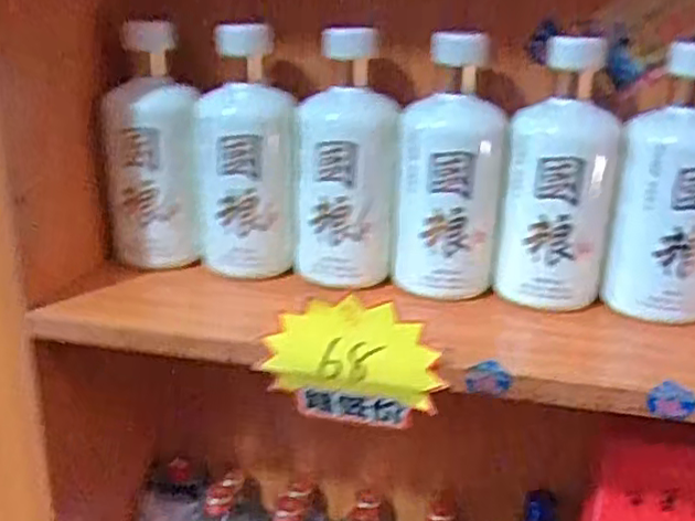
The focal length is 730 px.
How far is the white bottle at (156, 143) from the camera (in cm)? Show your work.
Opposite edges: (149, 20), (150, 268)
True size ≈ 20.2 cm
Apparent size = √((150 − 149)² + (268 − 20)²) = 248 px
Depth = focal length × true size / apparent size = 730 × 20.2 / 248 = 59.5 cm
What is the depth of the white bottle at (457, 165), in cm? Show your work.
Opposite edges: (458, 32), (445, 299)
True size ≈ 20.2 cm
Apparent size = √((458 − 445)² + (299 − 32)²) = 267 px
Depth = focal length × true size / apparent size = 730 × 20.2 / 267 = 55.2 cm
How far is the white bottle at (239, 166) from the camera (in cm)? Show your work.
Opposite edges: (246, 23), (242, 278)
True size ≈ 20.3 cm
Apparent size = √((246 − 242)² + (278 − 23)²) = 255 px
Depth = focal length × true size / apparent size = 730 × 20.3 / 255 = 58.1 cm
